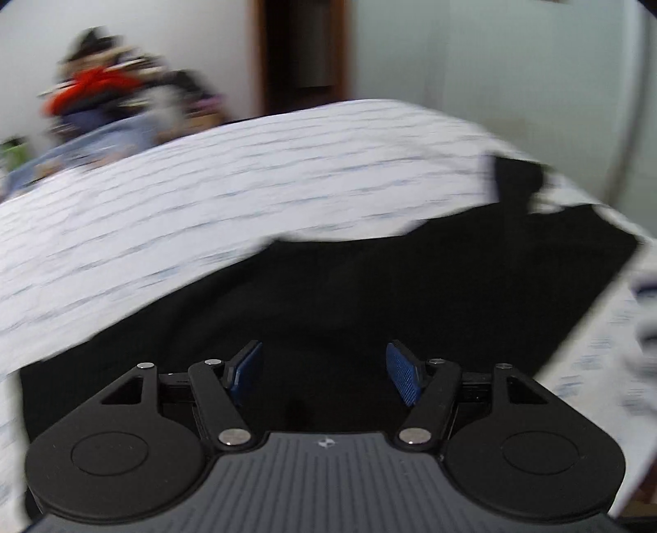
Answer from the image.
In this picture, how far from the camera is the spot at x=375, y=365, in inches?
8.2 inches
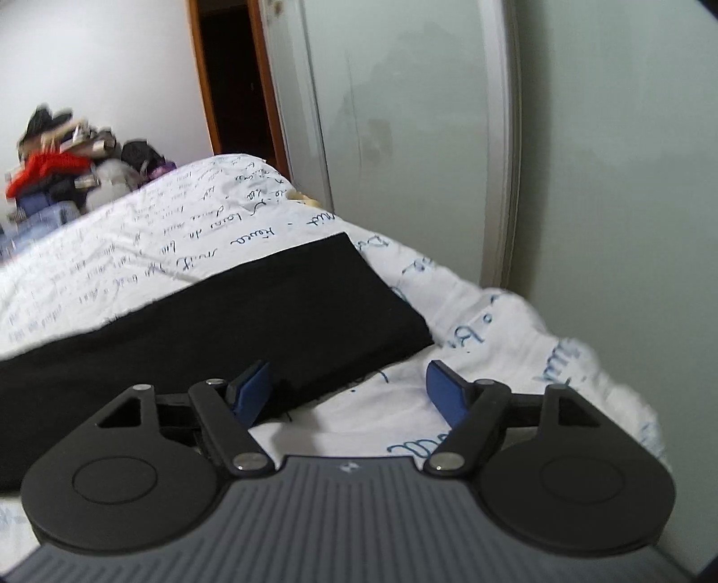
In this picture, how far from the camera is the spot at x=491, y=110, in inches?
12.5 inches
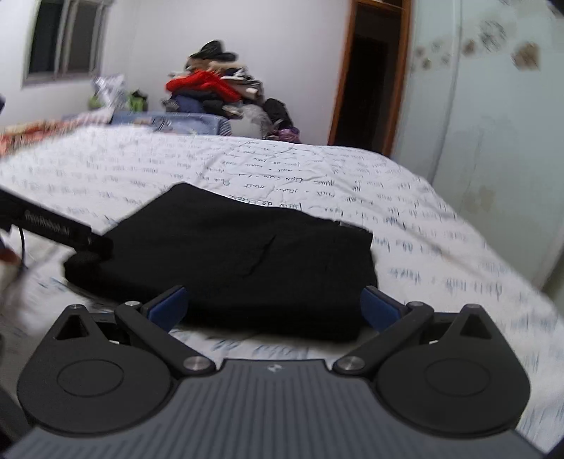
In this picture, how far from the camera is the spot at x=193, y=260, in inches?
8.5 inches
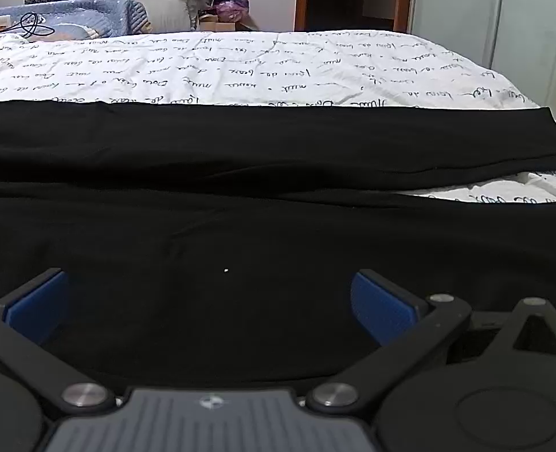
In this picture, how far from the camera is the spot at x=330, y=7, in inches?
129.4 inches
